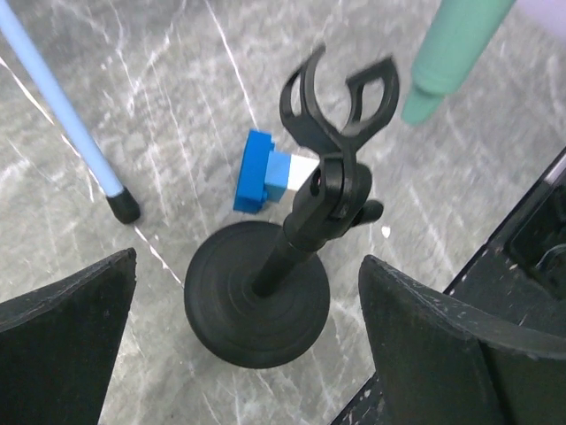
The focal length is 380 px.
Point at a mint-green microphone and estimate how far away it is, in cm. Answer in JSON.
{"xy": [468, 19], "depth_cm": 19.1}
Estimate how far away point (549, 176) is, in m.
0.418
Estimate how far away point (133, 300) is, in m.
0.285
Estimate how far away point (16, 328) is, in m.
0.076
